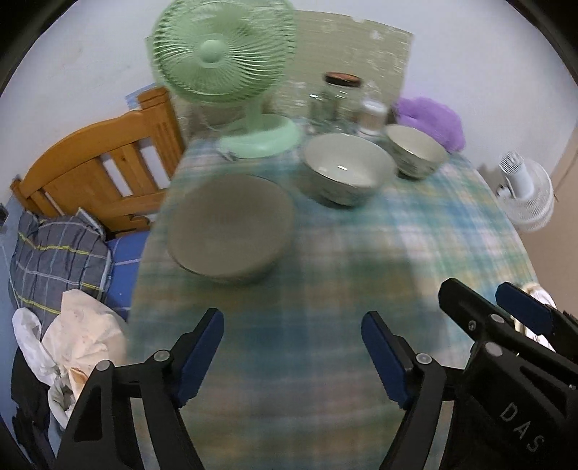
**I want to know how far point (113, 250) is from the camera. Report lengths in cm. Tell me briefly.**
About 59.9 cm from the camera.

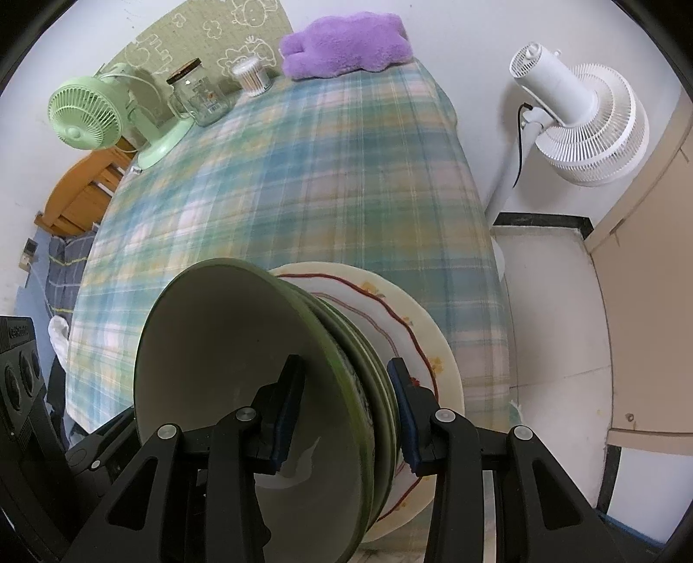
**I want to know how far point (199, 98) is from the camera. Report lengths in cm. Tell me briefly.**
About 32.3 cm from the camera.

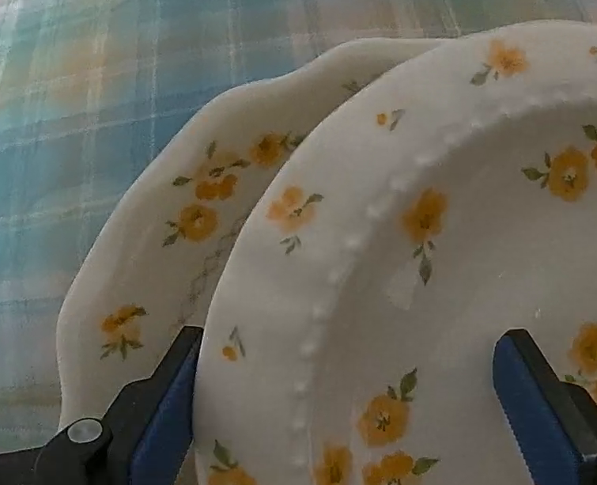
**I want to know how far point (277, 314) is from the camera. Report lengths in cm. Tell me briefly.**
About 9.8 cm from the camera.

